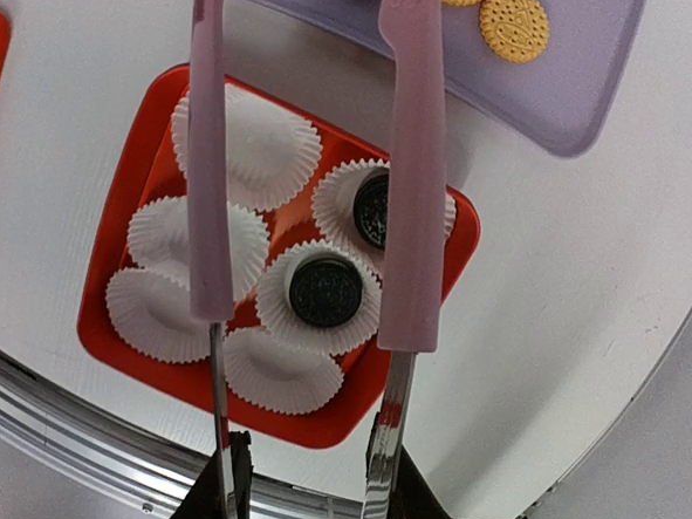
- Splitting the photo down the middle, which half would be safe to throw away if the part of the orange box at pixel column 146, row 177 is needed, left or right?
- Right
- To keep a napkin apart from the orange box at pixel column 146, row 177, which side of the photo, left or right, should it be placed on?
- Right
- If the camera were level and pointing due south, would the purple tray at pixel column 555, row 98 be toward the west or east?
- West
